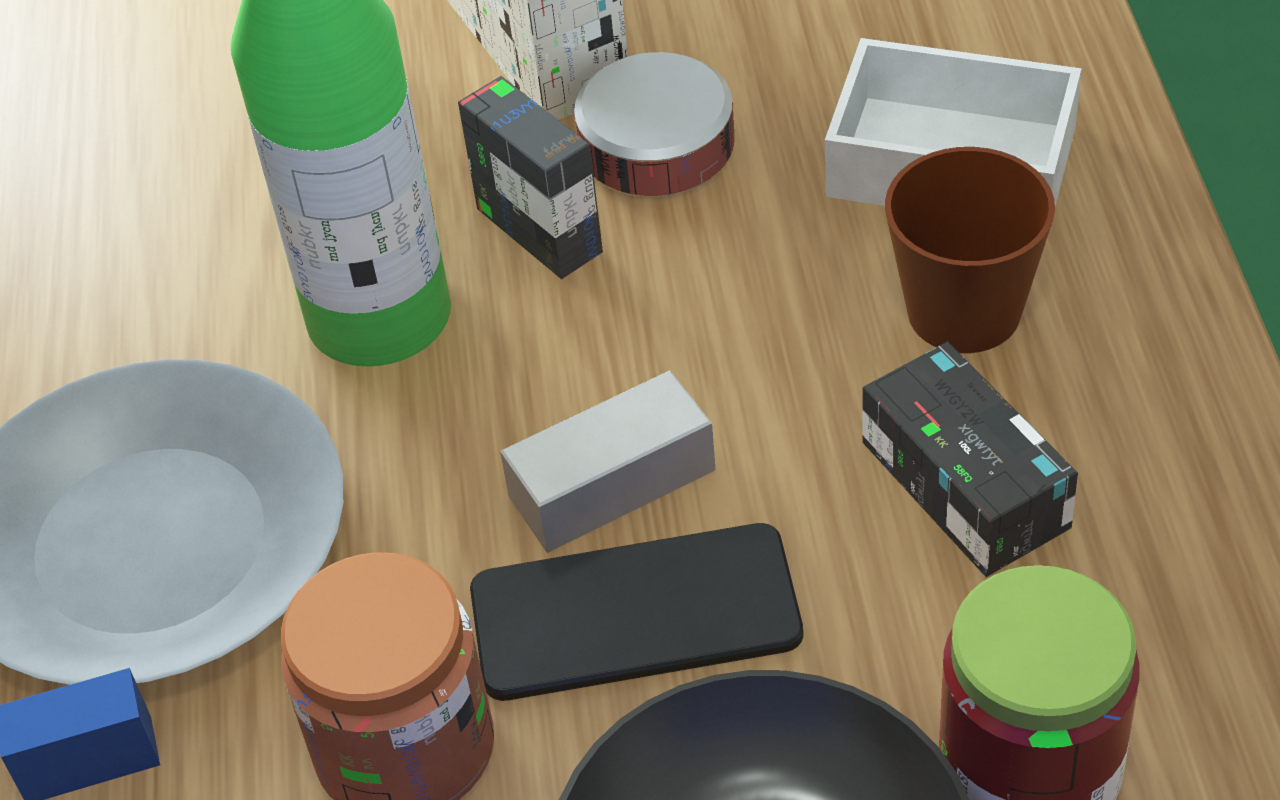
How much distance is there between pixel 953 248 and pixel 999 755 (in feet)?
1.089

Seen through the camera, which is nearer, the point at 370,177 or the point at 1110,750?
the point at 1110,750

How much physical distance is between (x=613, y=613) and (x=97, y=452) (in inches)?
11.00

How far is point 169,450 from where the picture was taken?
1128 mm

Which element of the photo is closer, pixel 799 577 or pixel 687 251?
pixel 799 577

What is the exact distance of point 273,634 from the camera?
3.463 ft

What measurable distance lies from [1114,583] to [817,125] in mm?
337

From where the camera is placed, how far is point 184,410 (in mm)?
1133

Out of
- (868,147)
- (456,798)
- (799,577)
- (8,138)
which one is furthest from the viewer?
(8,138)

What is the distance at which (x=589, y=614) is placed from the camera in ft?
3.411

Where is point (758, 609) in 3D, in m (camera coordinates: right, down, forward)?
(0.054, 0.095, 1.035)

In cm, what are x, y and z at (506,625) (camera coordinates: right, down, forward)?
(-6.1, 10.3, 103.9)

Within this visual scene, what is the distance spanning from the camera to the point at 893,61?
1.232 m

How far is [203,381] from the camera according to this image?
1.135 meters

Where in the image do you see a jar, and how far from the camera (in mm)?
(1039, 688), 890 mm

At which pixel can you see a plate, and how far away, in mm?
(158, 518), 1100 mm

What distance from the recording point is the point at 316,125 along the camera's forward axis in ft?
3.392

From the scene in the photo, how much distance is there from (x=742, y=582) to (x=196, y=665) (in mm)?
249

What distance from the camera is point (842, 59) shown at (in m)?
1.284
